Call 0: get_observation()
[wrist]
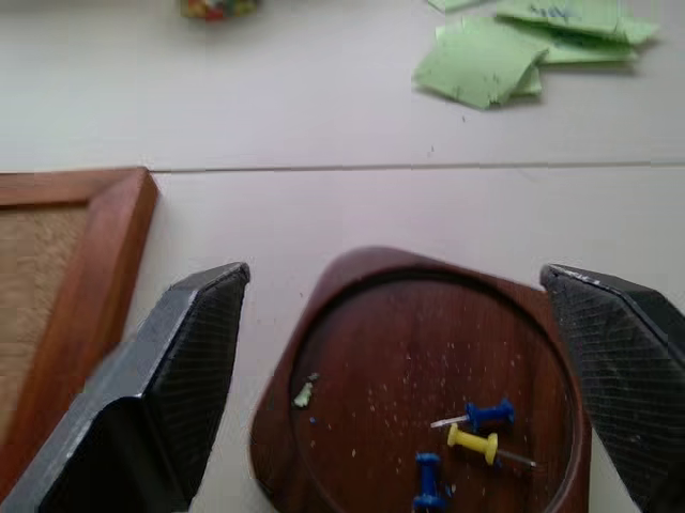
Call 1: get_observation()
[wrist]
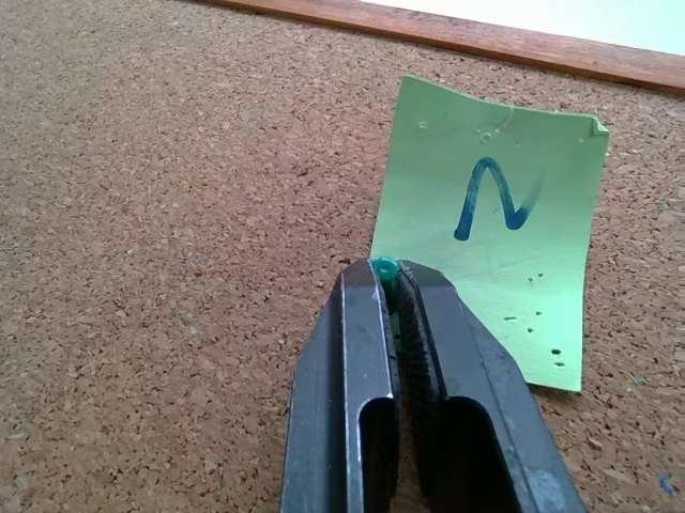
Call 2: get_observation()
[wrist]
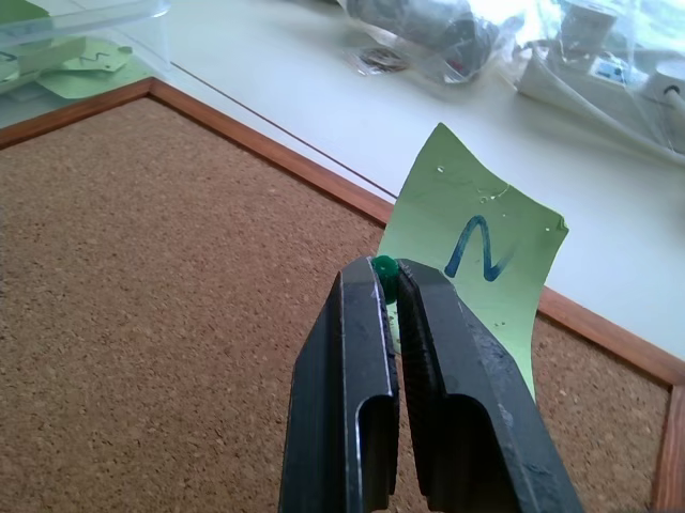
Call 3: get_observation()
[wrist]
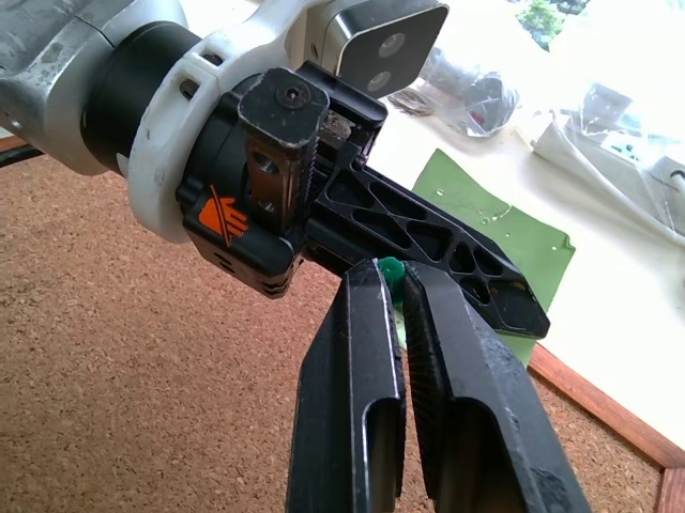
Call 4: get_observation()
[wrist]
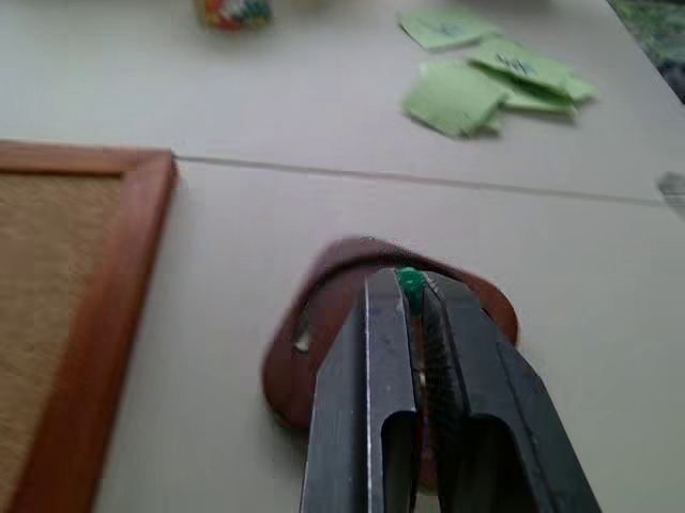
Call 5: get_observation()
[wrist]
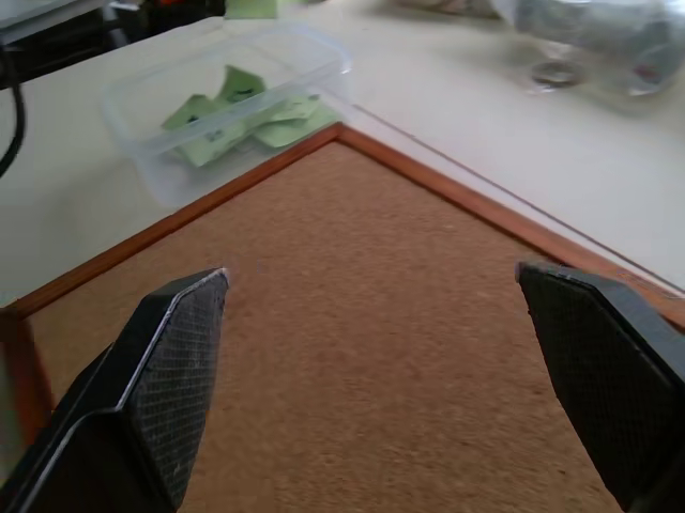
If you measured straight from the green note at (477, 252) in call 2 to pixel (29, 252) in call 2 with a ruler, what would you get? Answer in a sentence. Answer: The real-world distance between the green note at (477, 252) in call 2 and pixel (29, 252) in call 2 is approximately 202 mm.
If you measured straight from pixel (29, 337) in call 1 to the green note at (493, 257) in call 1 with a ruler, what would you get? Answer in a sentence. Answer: The distance separating pixel (29, 337) in call 1 and the green note at (493, 257) in call 1 is roughly 122 mm.
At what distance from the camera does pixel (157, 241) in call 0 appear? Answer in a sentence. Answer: In camera coordinates, pixel (157, 241) in call 0 has a depth of 160 mm.
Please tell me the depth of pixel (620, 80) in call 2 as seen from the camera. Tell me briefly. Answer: The scene depth at pixel (620, 80) in call 2 is 284 mm.
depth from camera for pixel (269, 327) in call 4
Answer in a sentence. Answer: From the lens, pixel (269, 327) in call 4 is about 163 mm away.
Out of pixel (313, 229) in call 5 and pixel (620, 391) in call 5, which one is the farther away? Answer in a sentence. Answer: When pixel (313, 229) in call 5 and pixel (620, 391) in call 5 are compared by camera distance, the farther is pixel (313, 229) in call 5.
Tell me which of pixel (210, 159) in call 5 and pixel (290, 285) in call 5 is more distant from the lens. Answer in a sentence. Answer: In terms of distance to the camera, between pixel (210, 159) in call 5 and pixel (290, 285) in call 5 the larger belongs to pixel (210, 159) in call 5.
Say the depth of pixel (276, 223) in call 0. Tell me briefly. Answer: Pixel (276, 223) in call 0 is at a depth of 167 mm.
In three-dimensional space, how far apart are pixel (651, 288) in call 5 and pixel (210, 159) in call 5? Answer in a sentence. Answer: Pixel (210, 159) in call 5 lies at a distance from pixel (651, 288) in call 5 of about 322 mm.
